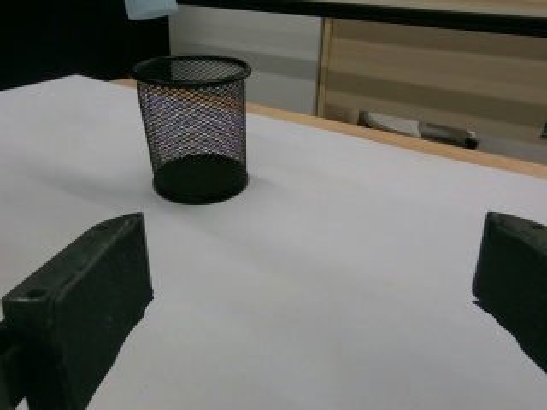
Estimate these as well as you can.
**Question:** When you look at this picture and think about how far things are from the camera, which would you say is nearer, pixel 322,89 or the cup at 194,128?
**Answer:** the cup at 194,128

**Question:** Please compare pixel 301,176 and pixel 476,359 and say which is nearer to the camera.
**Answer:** pixel 476,359

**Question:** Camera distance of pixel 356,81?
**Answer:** 1445 mm

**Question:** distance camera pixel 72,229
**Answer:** 267 mm

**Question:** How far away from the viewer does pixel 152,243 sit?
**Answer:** 256 mm

